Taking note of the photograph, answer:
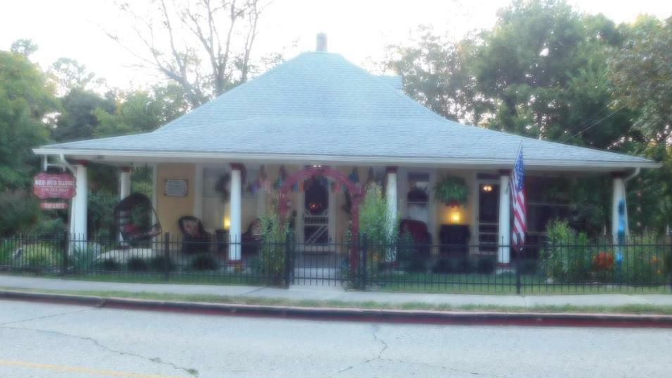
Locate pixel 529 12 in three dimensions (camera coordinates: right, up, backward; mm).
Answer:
(8544, 7792, -30340)

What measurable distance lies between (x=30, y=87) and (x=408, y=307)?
18.3 m

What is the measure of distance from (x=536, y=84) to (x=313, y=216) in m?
14.7

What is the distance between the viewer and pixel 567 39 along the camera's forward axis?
2995cm

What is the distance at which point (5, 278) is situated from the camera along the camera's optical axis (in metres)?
15.9

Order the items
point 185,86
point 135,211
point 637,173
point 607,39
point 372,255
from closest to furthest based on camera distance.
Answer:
point 372,255
point 637,173
point 135,211
point 607,39
point 185,86

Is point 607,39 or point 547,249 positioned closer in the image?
point 547,249

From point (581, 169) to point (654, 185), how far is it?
5.25 meters

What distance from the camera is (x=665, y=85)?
1444 cm

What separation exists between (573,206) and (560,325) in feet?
29.9

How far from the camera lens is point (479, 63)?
31.3m

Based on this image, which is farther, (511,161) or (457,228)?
(457,228)

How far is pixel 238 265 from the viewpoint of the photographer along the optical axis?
1570 centimetres

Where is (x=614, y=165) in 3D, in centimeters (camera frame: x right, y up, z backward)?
(668, 57, -1631)

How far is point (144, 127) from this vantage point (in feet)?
116

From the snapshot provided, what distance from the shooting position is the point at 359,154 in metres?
16.2

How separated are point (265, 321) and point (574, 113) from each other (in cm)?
1886

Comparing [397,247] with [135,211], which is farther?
[135,211]

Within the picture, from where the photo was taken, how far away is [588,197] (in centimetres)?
1847

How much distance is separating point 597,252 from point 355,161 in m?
5.83

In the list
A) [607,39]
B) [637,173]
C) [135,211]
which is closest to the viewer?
[637,173]

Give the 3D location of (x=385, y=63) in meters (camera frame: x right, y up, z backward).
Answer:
(3.00, 7.62, -42.27)

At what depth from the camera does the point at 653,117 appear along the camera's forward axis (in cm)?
1539
